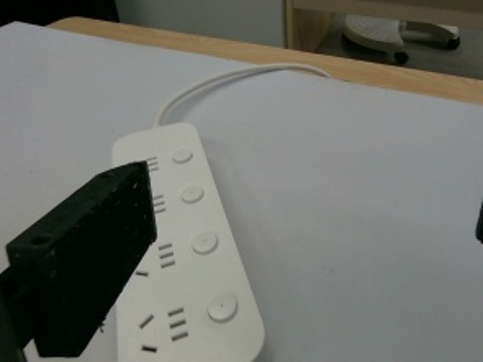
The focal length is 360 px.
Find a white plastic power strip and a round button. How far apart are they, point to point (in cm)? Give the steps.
White plastic power strip: pixel (187, 308), depth ≈ 17.7 cm
Round button: pixel (223, 303), depth ≈ 17.6 cm
Gap across the image ≈ 1.8 cm
Depth gap = 17.7 - 17.6 = 0.1 cm
Total distance = √(gap across the image² + depth gap²) = √(1.8² + 0.1²) = 1.8 cm
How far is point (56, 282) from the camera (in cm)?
6.0
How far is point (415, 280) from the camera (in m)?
0.217
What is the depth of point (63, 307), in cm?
6.2
